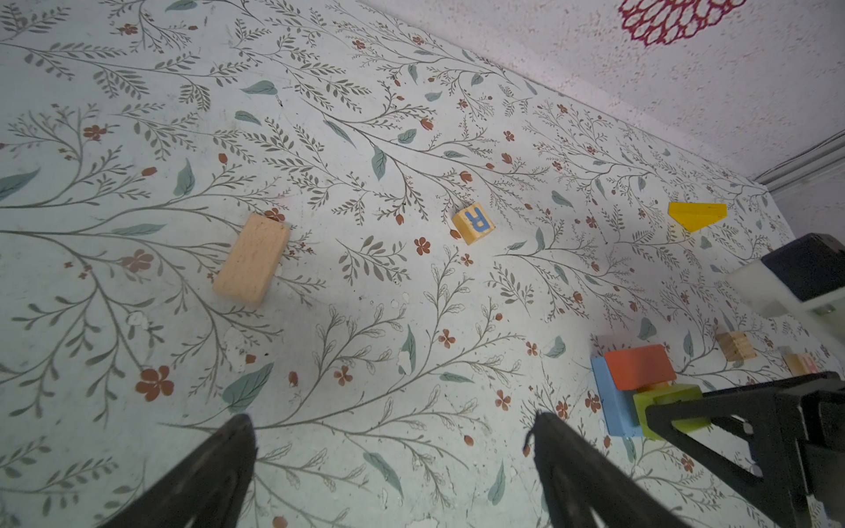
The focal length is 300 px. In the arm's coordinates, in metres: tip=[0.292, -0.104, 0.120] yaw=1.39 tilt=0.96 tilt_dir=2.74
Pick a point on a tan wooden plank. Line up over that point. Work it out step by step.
Tan wooden plank: at (251, 258)
Going straight down, the gripper lands at: (339, 426)
Gap right in the picture ≈ -0.071 m
Gap up in the picture ≈ 0.097 m
Picture right, in the arm's axes = (cos(yaw), sin(yaw)) = (cos(1.39), sin(1.39)) = (0.180, 0.984)
Picture up, in the arm's axes = (-sin(yaw), cos(yaw)) = (-0.984, 0.180)
Move = gap right × picture right + gap up × picture up = -0.071 × (0.180, 0.984) + 0.097 × (-0.984, 0.180) = (-0.108, -0.052) m
Target = tip + move = (0.292, -0.104) + (-0.108, -0.052) = (0.184, -0.156) m
Distance to move = √((-0.108)² + (-0.052)²) = 0.120 m
Lined up to begin with (within 0.02 m)? 0.120 ≥ 0.02, so no
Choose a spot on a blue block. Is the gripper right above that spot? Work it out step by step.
Blue block: at (613, 412)
Going straight down, the gripper lands at: (339, 426)
Gap right in the picture ≈ 0.232 m
Gap up in the picture ≈ 0.007 m
Picture right, in the arm's axes = (cos(yaw), sin(yaw)) = (cos(1.39), sin(1.39)) = (0.180, 0.984)
Picture up, in the arm's axes = (-sin(yaw), cos(yaw)) = (-0.984, 0.180)
Move = gap right × picture right + gap up × picture up = 0.232 × (0.180, 0.984) + 0.007 × (-0.984, 0.180) = (0.035, 0.230) m
Target = tip + move = (0.292, -0.104) + (0.035, 0.230) = (0.327, 0.126) m
Distance to move = √(0.035² + 0.230²) = 0.233 m
Lined up (within 0.02 m)? 0.233 ≥ 0.02, so no
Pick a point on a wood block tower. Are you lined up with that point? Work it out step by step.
Wood block tower: at (641, 370)
Going straight down, the gripper lands at: (339, 426)
Gap right in the picture ≈ 0.250 m
Gap up in the picture ≈ 0.037 m
Picture right, in the arm's axes = (cos(yaw), sin(yaw)) = (cos(1.39), sin(1.39)) = (0.180, 0.984)
Picture up, in the arm's axes = (-sin(yaw), cos(yaw)) = (-0.984, 0.180)
Move = gap right × picture right + gap up × picture up = 0.250 × (0.180, 0.984) + 0.037 × (-0.984, 0.180) = (0.009, 0.253) m
Target = tip + move = (0.292, -0.104) + (0.009, 0.253) = (0.301, 0.149) m
Distance to move = √(0.009² + 0.253²) = 0.253 m
Lined up (within 0.02 m)? 0.253 ≥ 0.02, so no
